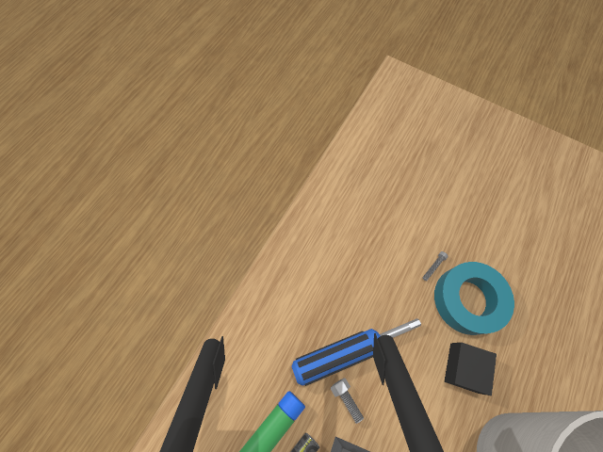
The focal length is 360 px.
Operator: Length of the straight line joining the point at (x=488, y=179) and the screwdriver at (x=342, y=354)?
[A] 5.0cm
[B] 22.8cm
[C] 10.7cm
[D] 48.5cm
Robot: [B]
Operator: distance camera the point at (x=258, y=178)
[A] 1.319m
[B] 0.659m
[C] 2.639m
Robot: [A]
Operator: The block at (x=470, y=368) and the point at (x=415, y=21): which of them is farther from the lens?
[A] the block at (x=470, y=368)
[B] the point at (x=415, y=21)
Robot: [B]
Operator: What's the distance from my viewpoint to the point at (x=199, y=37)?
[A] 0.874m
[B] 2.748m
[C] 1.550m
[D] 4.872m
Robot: [C]
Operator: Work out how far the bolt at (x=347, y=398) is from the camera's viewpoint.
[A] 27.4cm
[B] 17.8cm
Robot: [A]
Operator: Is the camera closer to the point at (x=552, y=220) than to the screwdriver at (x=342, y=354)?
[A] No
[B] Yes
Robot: [A]
